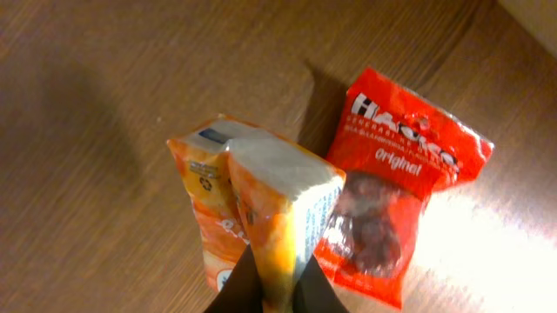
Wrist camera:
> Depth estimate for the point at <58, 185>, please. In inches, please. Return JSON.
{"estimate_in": 8.4}
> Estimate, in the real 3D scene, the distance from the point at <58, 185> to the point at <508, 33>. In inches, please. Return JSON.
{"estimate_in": 15.8}
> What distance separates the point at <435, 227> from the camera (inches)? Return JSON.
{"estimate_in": 10.0}
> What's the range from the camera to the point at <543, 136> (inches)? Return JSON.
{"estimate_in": 10.3}
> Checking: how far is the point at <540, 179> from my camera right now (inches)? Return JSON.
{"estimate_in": 10.4}
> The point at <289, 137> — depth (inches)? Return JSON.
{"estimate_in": 9.2}
